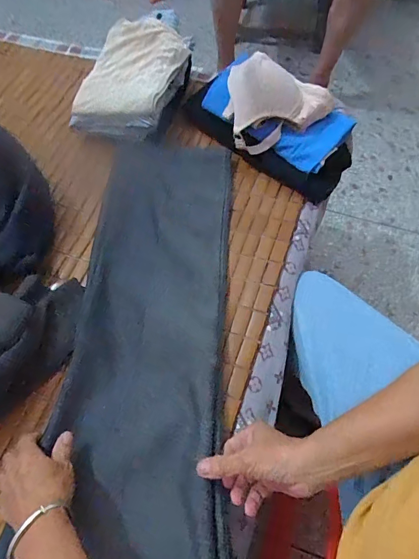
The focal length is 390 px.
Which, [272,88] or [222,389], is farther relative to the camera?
[272,88]

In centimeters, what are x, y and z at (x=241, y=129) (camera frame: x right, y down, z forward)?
(5.2, -24.3, 63.6)

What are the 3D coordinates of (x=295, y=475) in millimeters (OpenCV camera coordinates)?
(81, 185, 368)

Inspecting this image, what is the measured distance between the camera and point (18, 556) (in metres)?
0.321

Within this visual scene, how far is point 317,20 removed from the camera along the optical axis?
70.18 inches

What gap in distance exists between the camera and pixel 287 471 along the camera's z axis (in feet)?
1.212

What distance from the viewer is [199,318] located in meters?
0.546

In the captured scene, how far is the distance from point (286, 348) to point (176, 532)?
0.258 metres

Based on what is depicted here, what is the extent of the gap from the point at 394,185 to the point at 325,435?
1068 millimetres

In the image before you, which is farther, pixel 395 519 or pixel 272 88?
pixel 272 88

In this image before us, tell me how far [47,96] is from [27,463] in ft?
2.759

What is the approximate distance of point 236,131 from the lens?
0.639 m

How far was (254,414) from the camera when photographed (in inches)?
19.62

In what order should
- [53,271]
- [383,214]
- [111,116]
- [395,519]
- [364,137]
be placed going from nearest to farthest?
[395,519], [53,271], [111,116], [383,214], [364,137]

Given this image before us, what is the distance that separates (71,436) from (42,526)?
0.426 feet

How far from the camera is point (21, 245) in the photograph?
587 millimetres

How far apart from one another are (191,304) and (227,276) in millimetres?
67

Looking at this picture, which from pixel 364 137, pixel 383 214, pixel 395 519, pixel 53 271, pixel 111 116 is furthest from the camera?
pixel 364 137

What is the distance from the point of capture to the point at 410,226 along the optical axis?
1.175 m

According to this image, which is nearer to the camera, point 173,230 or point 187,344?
point 187,344

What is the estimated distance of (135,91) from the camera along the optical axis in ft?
2.205

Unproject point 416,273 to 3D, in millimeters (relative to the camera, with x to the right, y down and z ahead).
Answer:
(582, -17, 1102)

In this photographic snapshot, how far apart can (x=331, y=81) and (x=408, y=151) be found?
399 millimetres
